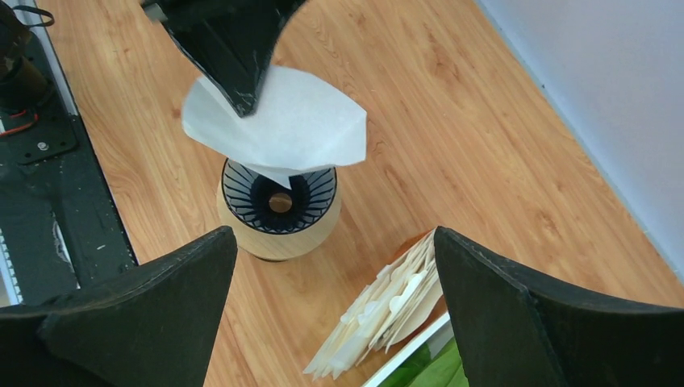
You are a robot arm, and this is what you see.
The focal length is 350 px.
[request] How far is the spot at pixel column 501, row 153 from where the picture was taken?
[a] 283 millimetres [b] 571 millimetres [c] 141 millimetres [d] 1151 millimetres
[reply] b
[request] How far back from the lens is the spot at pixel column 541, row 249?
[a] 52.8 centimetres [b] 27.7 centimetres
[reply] a
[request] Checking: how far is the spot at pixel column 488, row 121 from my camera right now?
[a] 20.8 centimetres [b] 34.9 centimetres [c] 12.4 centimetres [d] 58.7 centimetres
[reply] d
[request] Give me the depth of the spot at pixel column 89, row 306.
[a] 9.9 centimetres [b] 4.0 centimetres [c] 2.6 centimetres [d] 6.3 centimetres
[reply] d
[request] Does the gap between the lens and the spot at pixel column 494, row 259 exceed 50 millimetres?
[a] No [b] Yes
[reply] b
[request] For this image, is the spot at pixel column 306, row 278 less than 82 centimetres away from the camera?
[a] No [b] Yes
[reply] b
